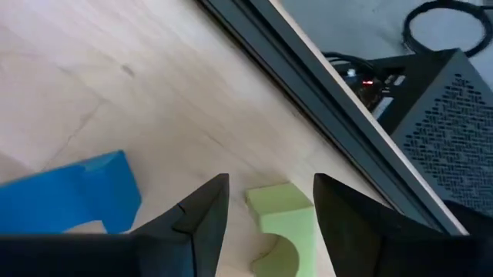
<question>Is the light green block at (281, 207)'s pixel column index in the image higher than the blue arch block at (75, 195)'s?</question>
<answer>yes</answer>
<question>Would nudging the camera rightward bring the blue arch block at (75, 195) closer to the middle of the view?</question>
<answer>no</answer>
